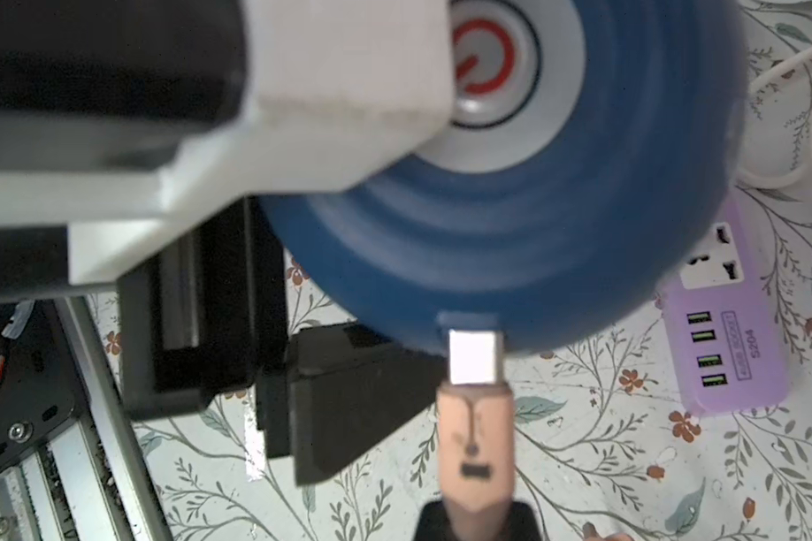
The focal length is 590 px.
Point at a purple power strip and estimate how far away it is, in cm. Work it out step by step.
Location: (717, 314)
Edge pixels: (663, 321), (766, 296)
Size in pixels = sqrt((766 - 663)^2 + (321 - 296)^2) = 106 px
Actual size ≈ 5.6 cm
Distance = focal length * actual size / size in pixels = 590 * 5.6 / 106 = 31.2 cm
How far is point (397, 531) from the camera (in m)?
0.33
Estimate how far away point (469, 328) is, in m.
0.08
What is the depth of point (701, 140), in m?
0.08
